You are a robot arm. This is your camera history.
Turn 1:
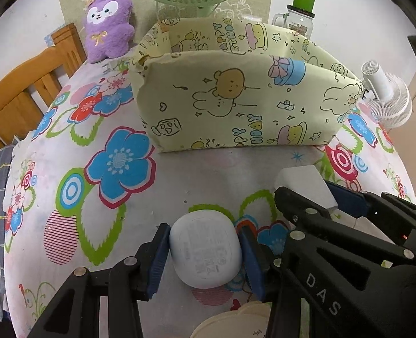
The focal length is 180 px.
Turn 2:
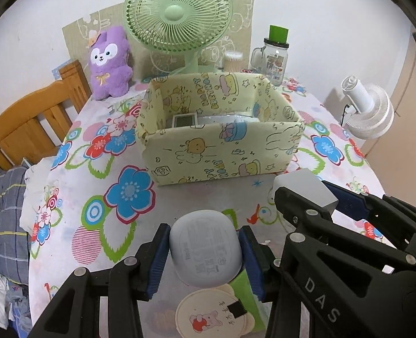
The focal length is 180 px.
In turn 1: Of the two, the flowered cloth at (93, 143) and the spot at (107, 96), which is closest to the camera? Looks like the flowered cloth at (93, 143).
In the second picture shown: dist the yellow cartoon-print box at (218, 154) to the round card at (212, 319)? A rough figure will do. They're about 7 in apart.
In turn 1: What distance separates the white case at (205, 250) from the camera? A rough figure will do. 4 in, roughly.
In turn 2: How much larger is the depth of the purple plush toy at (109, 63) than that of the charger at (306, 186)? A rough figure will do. Depth difference is 9 in.
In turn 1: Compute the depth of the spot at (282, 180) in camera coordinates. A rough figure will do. 5 in or so.
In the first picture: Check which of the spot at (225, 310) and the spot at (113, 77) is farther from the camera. The spot at (113, 77) is further away.
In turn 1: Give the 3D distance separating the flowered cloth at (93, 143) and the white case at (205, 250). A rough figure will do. Close to 7 in.
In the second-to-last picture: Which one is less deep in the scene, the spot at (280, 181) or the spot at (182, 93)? That's the spot at (182, 93).
